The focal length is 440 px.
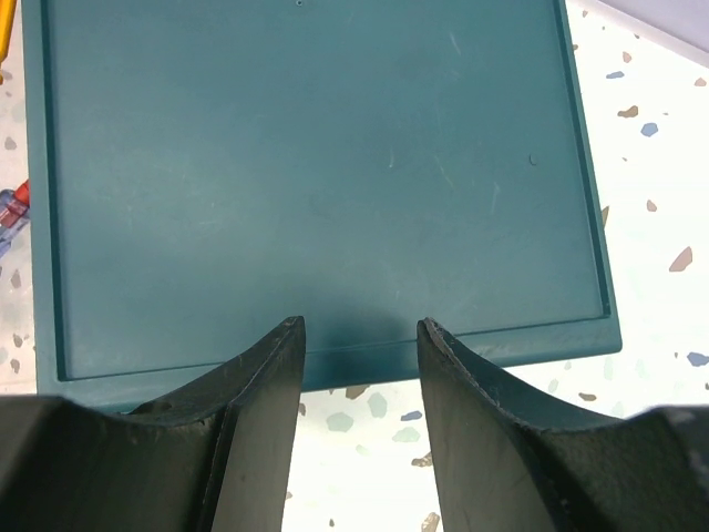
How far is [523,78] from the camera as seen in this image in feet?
0.615

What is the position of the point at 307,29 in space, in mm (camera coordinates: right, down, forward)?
(-24, -104, 185)

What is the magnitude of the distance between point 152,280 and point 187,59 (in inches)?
3.69

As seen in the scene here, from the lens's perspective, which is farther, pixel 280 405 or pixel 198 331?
pixel 198 331

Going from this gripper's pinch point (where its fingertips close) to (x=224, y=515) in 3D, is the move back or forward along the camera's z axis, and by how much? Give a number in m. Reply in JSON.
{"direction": "back", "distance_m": 0.080}

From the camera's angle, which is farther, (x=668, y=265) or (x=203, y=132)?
(x=668, y=265)

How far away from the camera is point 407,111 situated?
0.184m

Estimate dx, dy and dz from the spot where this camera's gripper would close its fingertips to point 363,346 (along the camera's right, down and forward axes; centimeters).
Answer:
(0.2, 1.1, 2.3)

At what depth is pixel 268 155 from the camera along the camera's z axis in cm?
17.9

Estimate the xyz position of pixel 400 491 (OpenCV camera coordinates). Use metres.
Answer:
(0.028, 0.163, 0.322)

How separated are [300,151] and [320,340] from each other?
0.078 meters

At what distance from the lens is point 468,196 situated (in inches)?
7.13

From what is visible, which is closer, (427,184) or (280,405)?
(280,405)

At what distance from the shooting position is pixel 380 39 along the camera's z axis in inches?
7.33

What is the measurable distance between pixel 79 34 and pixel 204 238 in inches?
4.01

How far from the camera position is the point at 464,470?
0.082 m

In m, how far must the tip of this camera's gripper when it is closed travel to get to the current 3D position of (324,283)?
0.032

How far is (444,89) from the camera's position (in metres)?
0.185

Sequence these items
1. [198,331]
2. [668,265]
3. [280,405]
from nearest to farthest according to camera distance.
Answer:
[280,405], [198,331], [668,265]

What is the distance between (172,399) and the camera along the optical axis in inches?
3.06

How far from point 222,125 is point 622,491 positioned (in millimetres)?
181

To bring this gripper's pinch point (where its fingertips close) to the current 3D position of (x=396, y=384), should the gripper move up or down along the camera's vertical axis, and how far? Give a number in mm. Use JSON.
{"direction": "down", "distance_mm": 66}

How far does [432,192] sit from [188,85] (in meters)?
0.111

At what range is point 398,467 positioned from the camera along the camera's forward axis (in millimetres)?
324

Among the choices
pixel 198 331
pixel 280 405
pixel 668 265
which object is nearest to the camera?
pixel 280 405

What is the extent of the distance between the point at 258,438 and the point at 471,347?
108mm

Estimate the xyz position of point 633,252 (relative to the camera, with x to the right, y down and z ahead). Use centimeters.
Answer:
(21.8, -1.7, 34.9)
